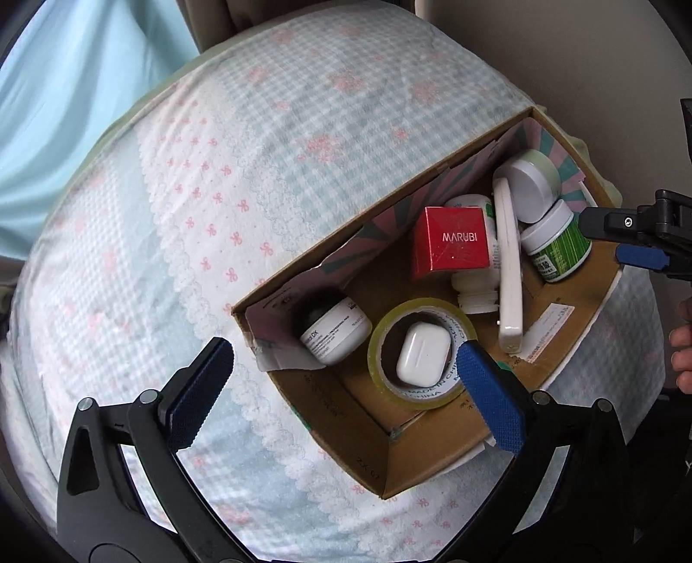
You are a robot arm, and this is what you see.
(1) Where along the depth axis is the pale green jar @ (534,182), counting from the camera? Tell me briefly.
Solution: The pale green jar @ (534,182) has a depth from the camera of 7.2 inches.
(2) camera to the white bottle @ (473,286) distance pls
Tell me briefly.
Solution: Measured from the camera, the white bottle @ (473,286) is 8.1 inches away.
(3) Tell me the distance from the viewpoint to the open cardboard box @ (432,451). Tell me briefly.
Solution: Relative to the camera, the open cardboard box @ (432,451) sits at a depth of 5.8 inches.
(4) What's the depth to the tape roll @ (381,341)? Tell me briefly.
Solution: The range from the camera to the tape roll @ (381,341) is 8.1 inches.
